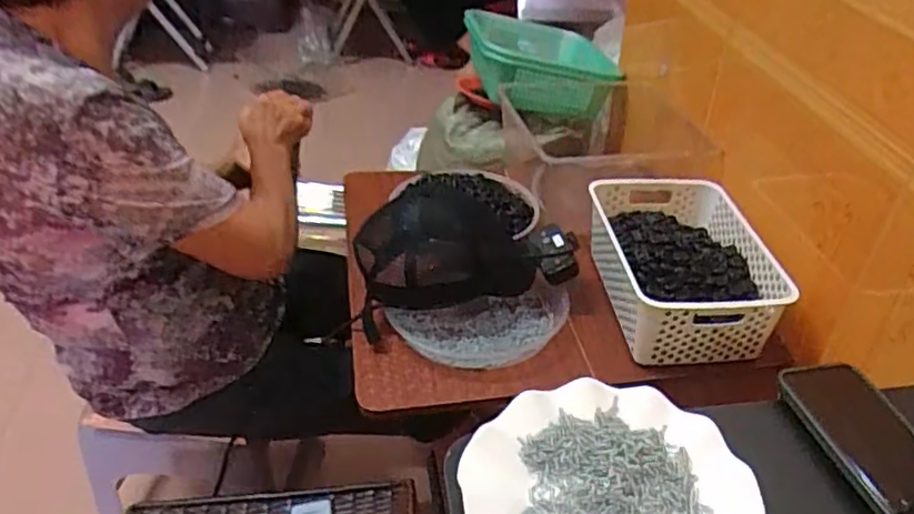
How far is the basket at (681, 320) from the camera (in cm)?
94.8
